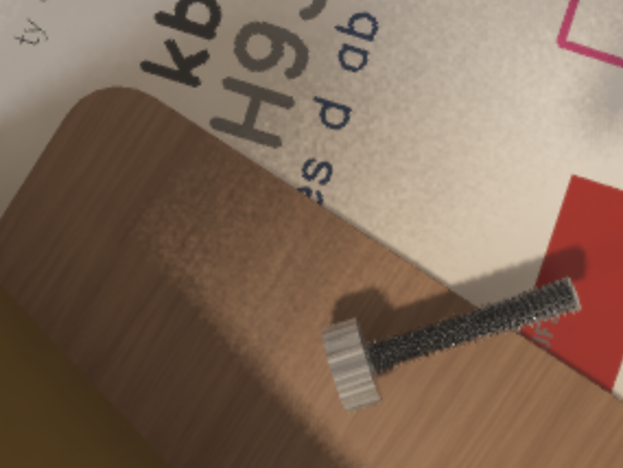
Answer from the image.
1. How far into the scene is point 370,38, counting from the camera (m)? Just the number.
0.210
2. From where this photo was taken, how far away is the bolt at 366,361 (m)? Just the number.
0.200
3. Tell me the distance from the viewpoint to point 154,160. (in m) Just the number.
0.215
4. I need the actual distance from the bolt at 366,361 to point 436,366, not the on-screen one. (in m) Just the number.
0.026
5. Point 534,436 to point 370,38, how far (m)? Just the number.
0.098
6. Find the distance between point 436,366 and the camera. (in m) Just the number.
0.219
